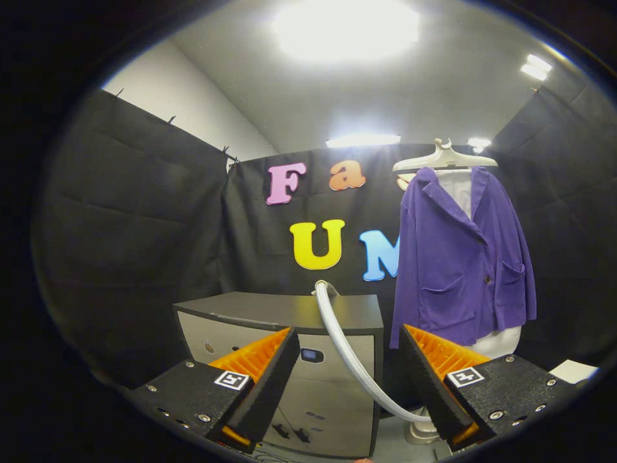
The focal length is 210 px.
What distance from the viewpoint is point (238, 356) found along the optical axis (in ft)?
0.316

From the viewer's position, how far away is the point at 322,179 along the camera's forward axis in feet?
4.269

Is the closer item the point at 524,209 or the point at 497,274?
the point at 497,274

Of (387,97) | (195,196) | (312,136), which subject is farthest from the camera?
(312,136)

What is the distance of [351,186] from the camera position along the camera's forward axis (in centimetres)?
124.0

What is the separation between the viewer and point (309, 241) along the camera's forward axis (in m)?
1.212

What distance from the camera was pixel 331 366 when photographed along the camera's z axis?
1.044 ft

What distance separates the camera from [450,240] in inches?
18.33

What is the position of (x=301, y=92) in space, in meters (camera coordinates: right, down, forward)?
(-0.175, -1.748, 1.838)

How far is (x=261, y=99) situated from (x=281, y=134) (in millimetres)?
914

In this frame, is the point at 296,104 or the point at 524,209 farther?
the point at 296,104

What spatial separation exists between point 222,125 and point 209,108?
27.5 cm

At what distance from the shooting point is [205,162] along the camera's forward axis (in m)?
1.227

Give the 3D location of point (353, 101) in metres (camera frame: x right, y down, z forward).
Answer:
(0.440, -1.805, 2.035)

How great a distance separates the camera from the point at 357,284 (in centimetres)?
106.6

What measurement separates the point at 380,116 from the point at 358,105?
422 mm

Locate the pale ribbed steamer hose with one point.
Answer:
(348, 347)

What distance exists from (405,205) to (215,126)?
70.65 inches
